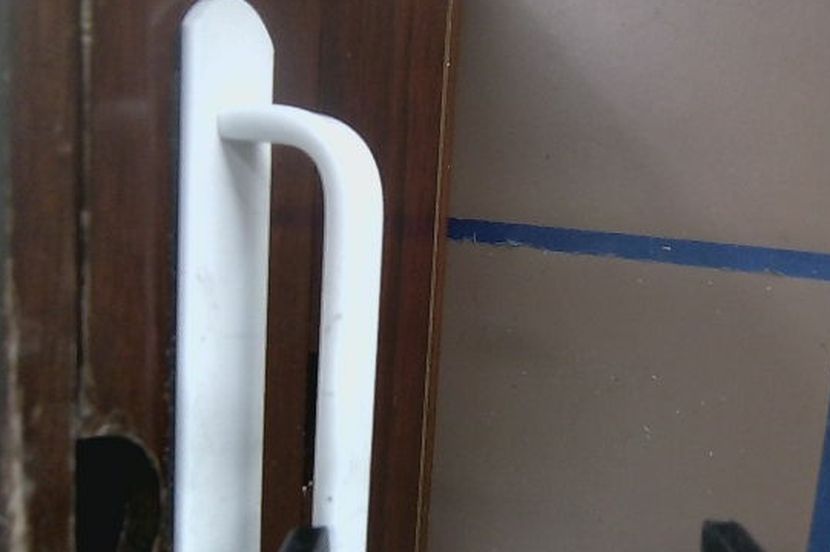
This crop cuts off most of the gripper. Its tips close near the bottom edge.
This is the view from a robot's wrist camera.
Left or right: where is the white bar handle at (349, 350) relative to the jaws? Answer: Left.
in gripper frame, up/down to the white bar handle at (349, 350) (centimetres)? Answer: Up: 4.8 cm.
